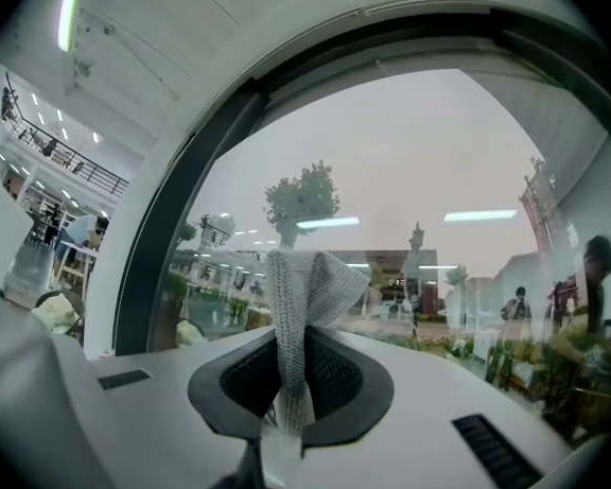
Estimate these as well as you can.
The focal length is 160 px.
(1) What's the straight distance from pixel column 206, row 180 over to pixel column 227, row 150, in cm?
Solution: 22.0 cm
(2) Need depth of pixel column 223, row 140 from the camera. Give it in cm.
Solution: 68.2 cm
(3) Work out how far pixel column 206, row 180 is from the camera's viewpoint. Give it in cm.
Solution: 62.5 cm
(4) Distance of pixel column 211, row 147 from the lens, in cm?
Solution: 63.4 cm
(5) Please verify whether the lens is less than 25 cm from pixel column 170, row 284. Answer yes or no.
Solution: no
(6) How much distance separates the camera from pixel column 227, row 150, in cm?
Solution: 70.4 cm
